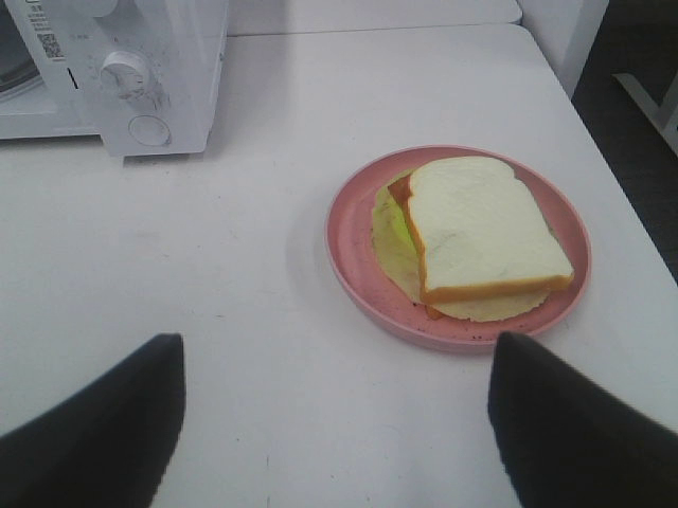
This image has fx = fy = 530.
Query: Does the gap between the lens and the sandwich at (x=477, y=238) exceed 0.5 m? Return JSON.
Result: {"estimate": false}
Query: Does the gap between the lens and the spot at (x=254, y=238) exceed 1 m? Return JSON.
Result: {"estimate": false}
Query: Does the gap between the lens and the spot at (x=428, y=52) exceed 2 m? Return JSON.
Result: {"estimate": false}
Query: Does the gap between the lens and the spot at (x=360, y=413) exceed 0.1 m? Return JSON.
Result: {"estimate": true}
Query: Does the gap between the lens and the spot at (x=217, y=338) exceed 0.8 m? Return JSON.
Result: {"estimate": false}
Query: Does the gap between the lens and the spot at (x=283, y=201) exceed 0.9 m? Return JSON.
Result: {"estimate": false}
